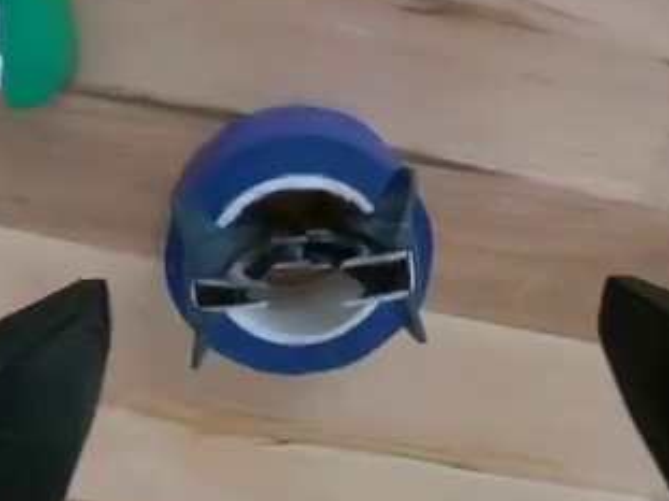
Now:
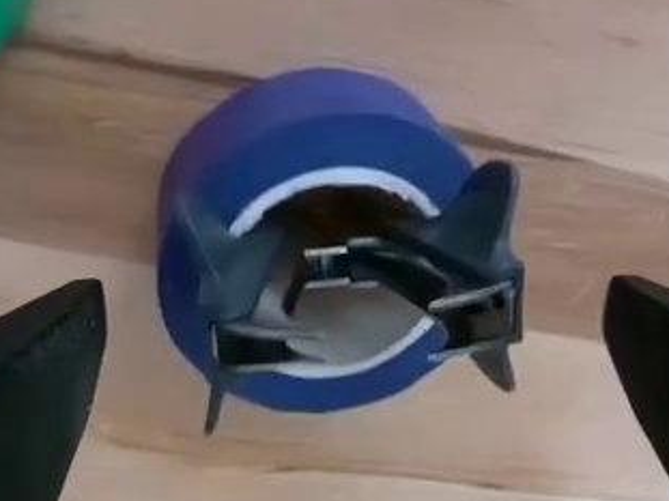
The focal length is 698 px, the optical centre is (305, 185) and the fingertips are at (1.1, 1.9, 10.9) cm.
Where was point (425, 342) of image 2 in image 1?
[369, 311]
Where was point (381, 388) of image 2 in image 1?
[345, 355]
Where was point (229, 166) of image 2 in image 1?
[214, 174]
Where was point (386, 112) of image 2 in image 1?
[329, 134]
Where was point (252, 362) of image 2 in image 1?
[218, 304]
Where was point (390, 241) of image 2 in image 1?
[336, 231]
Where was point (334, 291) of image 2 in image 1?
[298, 272]
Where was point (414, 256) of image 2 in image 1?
[356, 243]
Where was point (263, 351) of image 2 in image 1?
[226, 296]
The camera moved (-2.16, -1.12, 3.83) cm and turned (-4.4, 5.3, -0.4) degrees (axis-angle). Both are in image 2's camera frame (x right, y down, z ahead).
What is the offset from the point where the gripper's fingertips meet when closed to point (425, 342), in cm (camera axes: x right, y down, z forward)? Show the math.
Same point in image 1: (369, 311)
Lens distortion: small
With the camera's turn undone = (369, 311) rotated by (4.4, -5.3, 0.4) degrees = (303, 256)
Disparity in x = 303 - 425 = -122 px
Pixels from centre = 303 - 305 = -2 px
Depth = (focal length × move right - pixels from centre × move ahead) / disparity = (698 × (-2.16) - (-2) × 3.83) / (-122) = (-1507.68 - (-7.66)) / (-122) = -1500.02 / (-122) = 12.3 cm
Right of the camera = (x - centre x) × depth / focal length = (425 - 305) × 12.3 / 698 = 2.1 cm
Down from the camera = (y - centre y) × depth / focal length = (342 - 185) × 12.3 / 698 = 2.8 cm
Offset = (right, down, depth) - fingertips = (2.1, 2.8, 12.3) - (1.1, 1.9, 10.9) = (1.0, 0.9, 1.4) cm
Between the fingers? maybe
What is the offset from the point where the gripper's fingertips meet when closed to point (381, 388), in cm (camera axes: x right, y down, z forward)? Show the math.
Same point in image 1: (345, 355)
Lens distortion: small
With the camera's turn undone = (345, 355) rotated by (4.4, -5.3, 0.4) degrees = (279, 299)
Disparity in x = 279 - 381 = -102 px
Pixels from centre = 279 - 305 = -26 px
Depth = (focal length × move right - pixels from centre × move ahead) / disparity = (698 × (-2.16) - (-26) × 3.83) / (-102) = (-1507.68 - (-99.58)) / (-102) = -1408.1 / (-102) = 13.8 cm
Right of the camera = (x - centre x) × depth / focal length = (381 - 305) × 13.8 / 698 = 1.5 cm
Down from the camera = (y - centre y) × depth / focal length = (388 - 185) × 13.8 / 698 = 4.0 cm
Offset = (right, down, depth) - fingertips = (1.5, 4.0, 13.8) - (1.1, 1.9, 10.9) = (0.4, 2.1, 2.9) cm
Between the fingers? no
